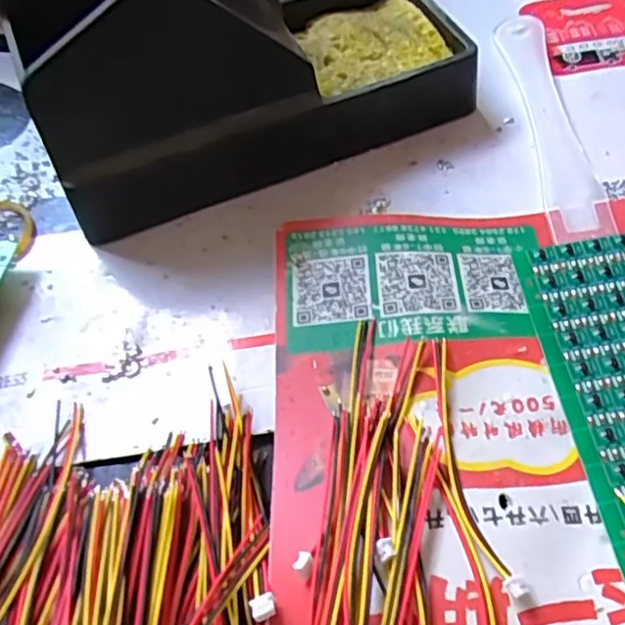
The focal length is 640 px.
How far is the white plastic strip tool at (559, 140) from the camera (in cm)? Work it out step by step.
Opposite edges: (508, 20), (586, 236)
Physical size across the view ~ 8.5 cm
Size in the image = sqrt((586 - 508)**2 + (236 - 20)**2) = 230 px
Depth = focal length * physical size / size in the image = 640 * 8.5 / 230 = 23.7 cm
